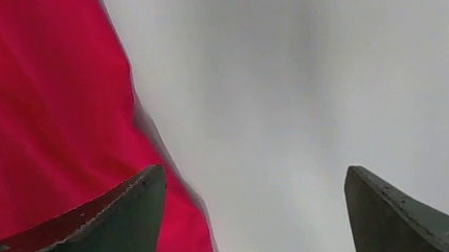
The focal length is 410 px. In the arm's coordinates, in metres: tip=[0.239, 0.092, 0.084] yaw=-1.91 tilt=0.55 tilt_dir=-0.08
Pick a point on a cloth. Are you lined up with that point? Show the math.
Cloth: pixel (28, 135)
Where the gripper would land: (278, 113)
Error right in the image ~ -0.133 m
Error up in the image ~ -0.011 m
Image right, in the arm's axes = (cos(yaw), sin(yaw)) = (cos(-1.91), sin(-1.91)) = (-0.333, -0.943)
Image up, in the arm's axes = (-sin(yaw), cos(yaw)) = (0.943, -0.333)
Move = error right * image right + error up * image up = -0.133 * (-0.333, -0.943) + (-0.011) * (0.943, -0.333) = (0.034, 0.129) m
Goal = tip + move = (0.239, 0.092) + (0.034, 0.129) = (0.273, 0.221) m
Length of the move = sqrt(0.034**2 + 0.129**2) = 0.133 m
Lined up (within 0.02 m)? 0.133 >= 0.02, so no
